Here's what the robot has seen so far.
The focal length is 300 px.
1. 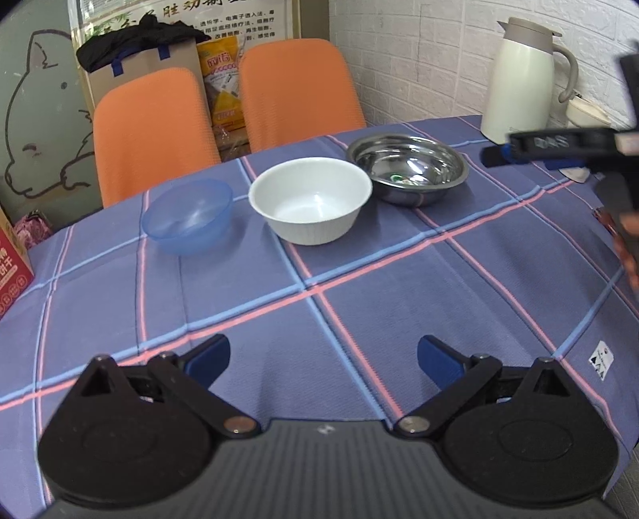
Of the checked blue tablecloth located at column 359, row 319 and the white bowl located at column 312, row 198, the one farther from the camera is the white bowl.
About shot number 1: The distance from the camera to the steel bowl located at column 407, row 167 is 34.6cm.
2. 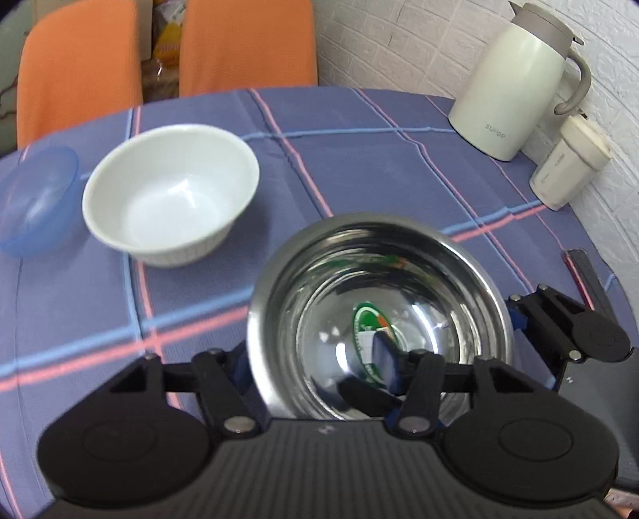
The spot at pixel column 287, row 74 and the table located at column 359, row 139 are 55.6cm apart.
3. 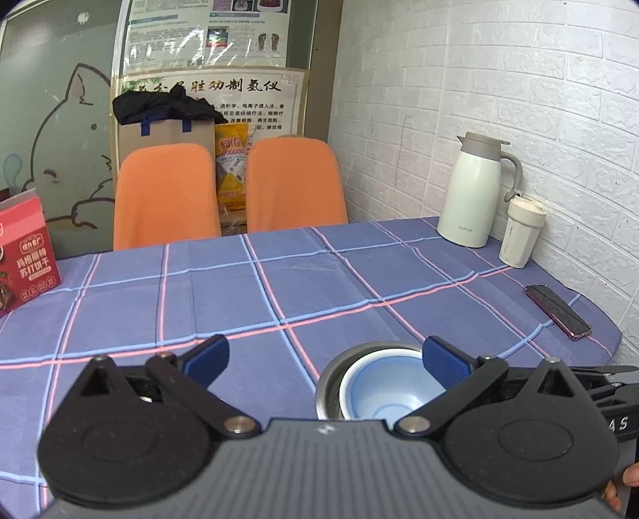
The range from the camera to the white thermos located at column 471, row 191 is 58.5cm.
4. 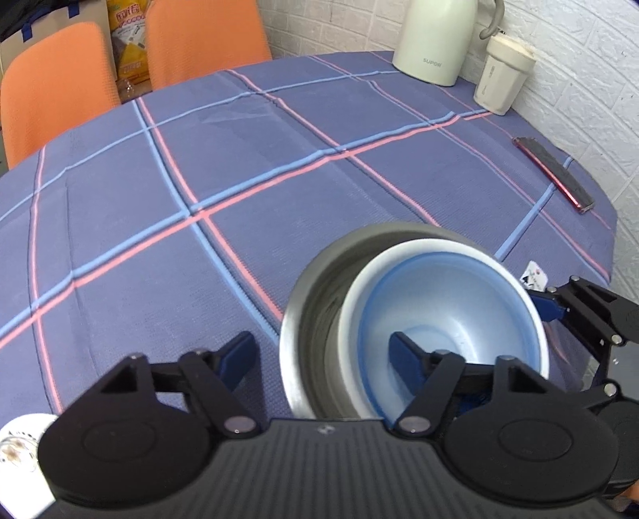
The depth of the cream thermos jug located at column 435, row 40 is 37.5cm.
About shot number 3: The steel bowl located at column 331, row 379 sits 23.9cm from the camera.
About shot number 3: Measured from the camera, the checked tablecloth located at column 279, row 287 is 42.9cm away.
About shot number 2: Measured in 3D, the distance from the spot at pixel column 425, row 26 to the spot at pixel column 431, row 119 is 34.6cm.
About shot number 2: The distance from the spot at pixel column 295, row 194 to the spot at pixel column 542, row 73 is 38.4cm.
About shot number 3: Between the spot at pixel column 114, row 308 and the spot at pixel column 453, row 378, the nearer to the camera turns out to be the spot at pixel column 453, row 378.
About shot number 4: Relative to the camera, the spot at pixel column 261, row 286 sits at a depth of 17.8cm.
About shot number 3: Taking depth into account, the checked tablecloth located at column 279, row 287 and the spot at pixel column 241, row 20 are 132.4cm apart.
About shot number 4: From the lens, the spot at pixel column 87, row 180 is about 20.7cm away.
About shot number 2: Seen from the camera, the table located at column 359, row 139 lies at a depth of 30.2cm.
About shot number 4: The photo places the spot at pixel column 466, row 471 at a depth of 4.3cm.
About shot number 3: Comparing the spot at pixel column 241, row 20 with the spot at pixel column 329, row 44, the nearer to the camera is the spot at pixel column 241, row 20.
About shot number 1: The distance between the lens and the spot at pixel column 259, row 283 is 25.3cm.
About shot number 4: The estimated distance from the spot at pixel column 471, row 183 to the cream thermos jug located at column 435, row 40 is 31.8cm.
